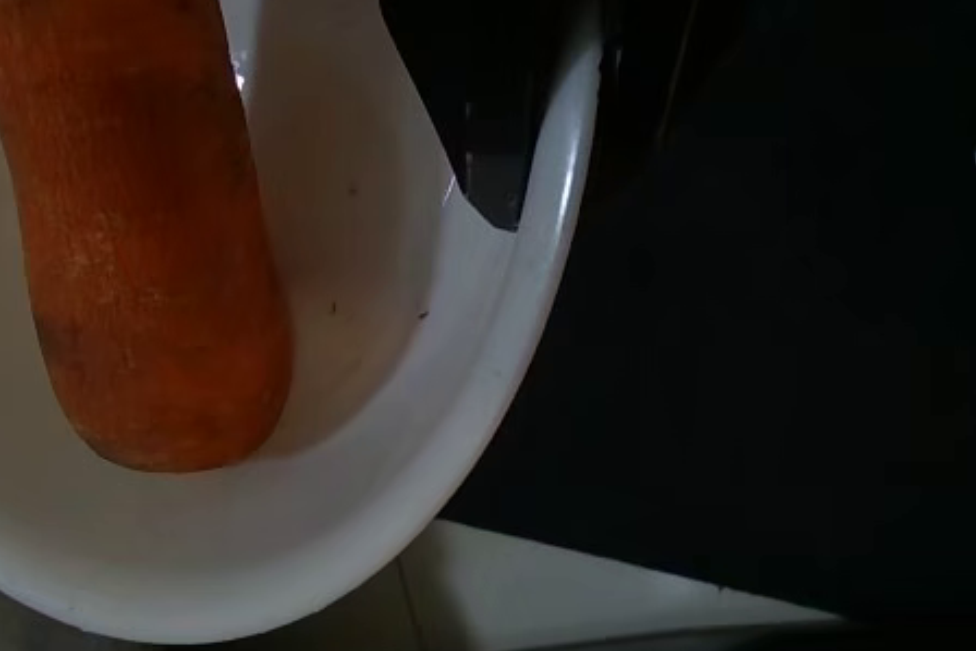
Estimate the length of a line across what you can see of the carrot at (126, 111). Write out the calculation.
True span ≈ 3.0 cm
Edge pixels: (3, 143), (235, 83)
Span in the image = sqrt((235 - 3)^2 + (143 - 83)^2) = 240 px
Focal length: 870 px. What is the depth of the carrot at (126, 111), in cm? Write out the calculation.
Distance = focal length * true span / span in the image = 870 * 3.0 / 240 = 10.9 cm
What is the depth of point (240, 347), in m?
0.12
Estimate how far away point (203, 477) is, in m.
0.12
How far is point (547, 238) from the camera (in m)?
0.08
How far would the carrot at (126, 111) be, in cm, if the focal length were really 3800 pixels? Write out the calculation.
Distance = focal length * true span / span in the image = 3800 * 3.0 / 240 = 47.5 cm
